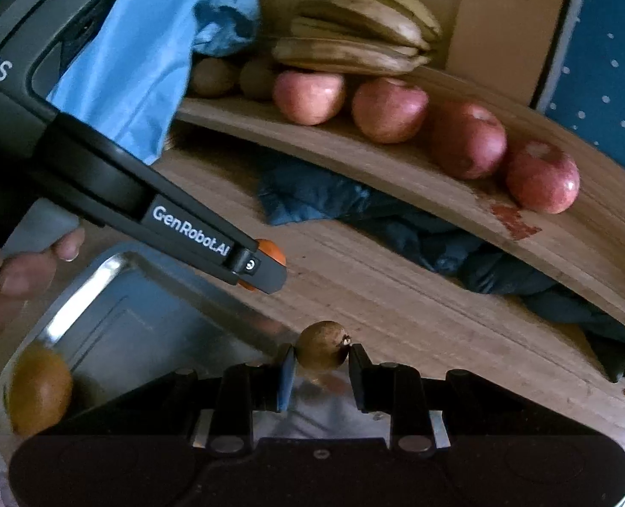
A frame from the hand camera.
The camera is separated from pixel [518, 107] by 215mm.
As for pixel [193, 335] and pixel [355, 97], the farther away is pixel [355, 97].
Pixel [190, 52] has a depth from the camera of 273mm.
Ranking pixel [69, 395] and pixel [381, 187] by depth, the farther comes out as pixel [381, 187].
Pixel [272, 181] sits 289mm from the camera.
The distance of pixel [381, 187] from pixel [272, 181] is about 105mm.
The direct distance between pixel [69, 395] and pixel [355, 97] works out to 312mm.
